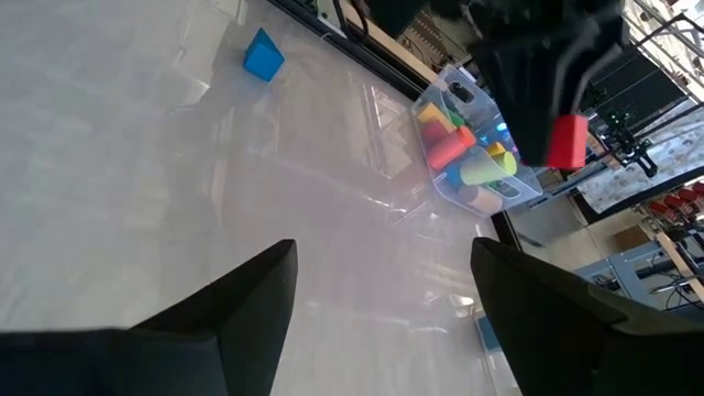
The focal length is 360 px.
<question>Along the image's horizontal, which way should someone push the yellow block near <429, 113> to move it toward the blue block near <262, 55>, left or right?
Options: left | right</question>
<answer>left</answer>
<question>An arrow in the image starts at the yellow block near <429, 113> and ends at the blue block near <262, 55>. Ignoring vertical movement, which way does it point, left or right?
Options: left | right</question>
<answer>left</answer>
